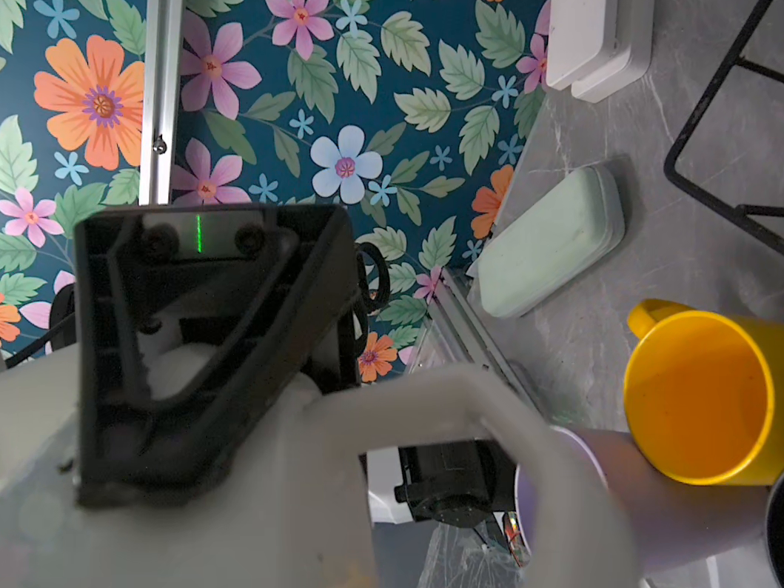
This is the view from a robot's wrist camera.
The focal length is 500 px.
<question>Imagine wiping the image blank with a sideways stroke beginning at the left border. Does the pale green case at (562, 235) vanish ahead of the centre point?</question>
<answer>No.</answer>
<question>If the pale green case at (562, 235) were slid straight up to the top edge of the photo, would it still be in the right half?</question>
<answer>Yes.</answer>
